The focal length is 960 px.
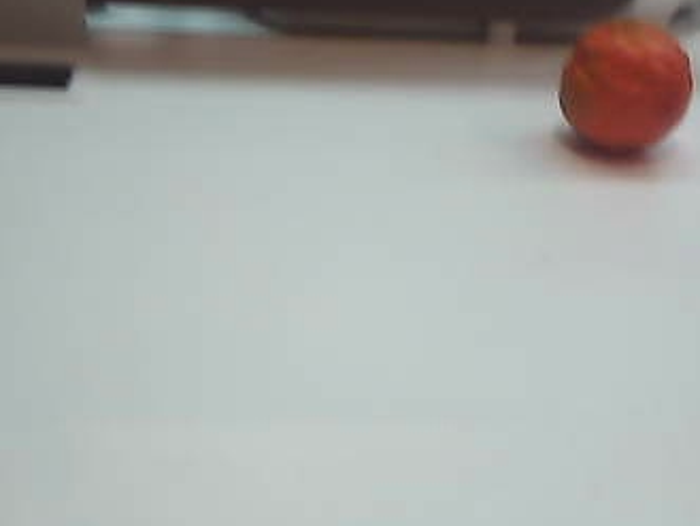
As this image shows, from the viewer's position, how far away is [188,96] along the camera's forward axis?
0.648 metres

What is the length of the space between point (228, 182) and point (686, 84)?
0.271m

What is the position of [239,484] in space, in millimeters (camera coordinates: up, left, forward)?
(-76, 38, 329)

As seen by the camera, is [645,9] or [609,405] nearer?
[609,405]

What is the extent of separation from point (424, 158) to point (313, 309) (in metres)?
0.184

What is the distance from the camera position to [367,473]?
0.337 m

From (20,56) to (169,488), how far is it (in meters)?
0.464

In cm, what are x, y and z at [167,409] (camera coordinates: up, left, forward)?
(-5.5, 6.9, 36.2)

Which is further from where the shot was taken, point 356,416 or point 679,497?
point 356,416

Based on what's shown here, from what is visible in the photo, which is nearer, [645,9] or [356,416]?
[356,416]

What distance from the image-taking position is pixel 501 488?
1.097 ft

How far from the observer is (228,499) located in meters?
0.323

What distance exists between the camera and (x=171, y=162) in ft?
1.819

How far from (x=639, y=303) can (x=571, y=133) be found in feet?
0.682

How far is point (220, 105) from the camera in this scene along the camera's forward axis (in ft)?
2.098

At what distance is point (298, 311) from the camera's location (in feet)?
1.398

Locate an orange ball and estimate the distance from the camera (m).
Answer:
[626, 86], 0.563 m

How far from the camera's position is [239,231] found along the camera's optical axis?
48.9cm
